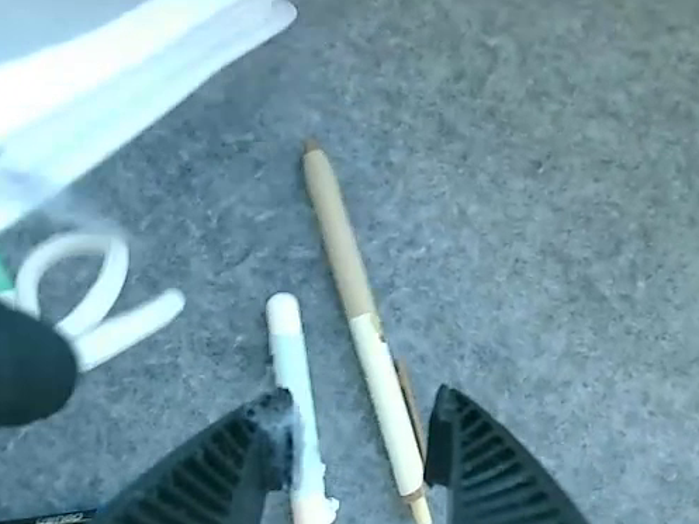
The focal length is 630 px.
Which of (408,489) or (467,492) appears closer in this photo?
(467,492)

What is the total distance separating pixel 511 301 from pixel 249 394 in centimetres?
10.2

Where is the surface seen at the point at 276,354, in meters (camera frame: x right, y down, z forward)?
(-0.026, 0.032, 0.219)

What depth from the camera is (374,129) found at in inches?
9.57

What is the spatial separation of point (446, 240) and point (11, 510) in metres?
0.18

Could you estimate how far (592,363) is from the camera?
237 mm

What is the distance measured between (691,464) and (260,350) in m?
0.16

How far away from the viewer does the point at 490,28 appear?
25.2 centimetres

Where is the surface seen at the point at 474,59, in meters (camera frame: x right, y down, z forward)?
(0.048, -0.078, 0.251)

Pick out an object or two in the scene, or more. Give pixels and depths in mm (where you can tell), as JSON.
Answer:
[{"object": "white pen", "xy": [301, 483]}, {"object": "beige pen", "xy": [357, 315], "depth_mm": 227}]

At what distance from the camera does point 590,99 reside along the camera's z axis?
0.826 feet

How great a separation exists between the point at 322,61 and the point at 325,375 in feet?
0.39

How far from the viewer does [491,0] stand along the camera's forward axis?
0.832 feet

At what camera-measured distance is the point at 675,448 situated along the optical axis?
0.770 feet

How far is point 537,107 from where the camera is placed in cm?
25.0

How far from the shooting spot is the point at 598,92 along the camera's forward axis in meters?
0.25

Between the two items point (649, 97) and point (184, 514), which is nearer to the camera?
point (184, 514)

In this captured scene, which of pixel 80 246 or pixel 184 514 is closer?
pixel 184 514
